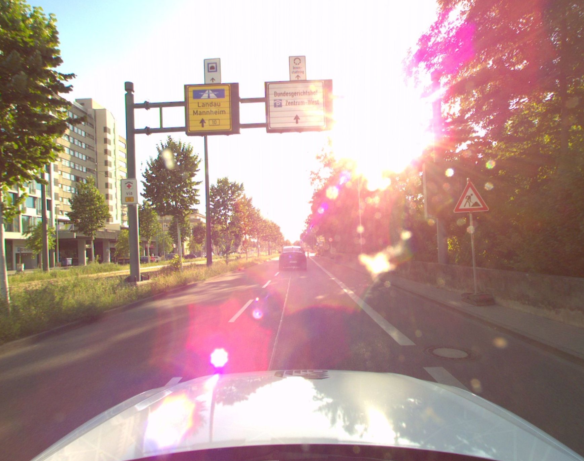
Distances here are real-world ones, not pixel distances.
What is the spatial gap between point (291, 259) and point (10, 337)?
17598mm

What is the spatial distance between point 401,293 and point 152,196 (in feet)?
39.3

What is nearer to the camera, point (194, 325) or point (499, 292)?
point (194, 325)

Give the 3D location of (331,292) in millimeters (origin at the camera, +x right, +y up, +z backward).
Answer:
(1334, -2100, -11069)

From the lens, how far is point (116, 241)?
59448 millimetres

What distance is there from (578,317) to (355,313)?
3946 millimetres

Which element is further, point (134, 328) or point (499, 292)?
point (499, 292)

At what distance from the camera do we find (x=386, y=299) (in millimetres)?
9234

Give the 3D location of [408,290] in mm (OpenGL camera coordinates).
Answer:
(3830, -1971, -10625)

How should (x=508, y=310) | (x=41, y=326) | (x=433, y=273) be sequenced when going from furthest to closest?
(x=433, y=273) > (x=508, y=310) > (x=41, y=326)

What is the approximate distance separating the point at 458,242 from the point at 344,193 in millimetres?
18728

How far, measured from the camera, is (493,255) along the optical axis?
11109 millimetres

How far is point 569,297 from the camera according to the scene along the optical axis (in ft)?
17.5

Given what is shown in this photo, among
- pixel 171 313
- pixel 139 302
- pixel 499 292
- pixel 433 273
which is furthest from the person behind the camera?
pixel 433 273

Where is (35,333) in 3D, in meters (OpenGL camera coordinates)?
(-4.47, -1.79, -5.68)

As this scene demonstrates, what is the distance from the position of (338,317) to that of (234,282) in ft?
29.0

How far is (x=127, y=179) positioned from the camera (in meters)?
11.8

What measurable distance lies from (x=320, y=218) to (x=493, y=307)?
41.5m

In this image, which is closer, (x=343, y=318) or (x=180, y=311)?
(x=343, y=318)

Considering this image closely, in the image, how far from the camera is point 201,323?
6.68m

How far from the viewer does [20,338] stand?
5.34m

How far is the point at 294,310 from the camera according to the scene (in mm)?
7994

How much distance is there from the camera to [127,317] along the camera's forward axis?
300 inches
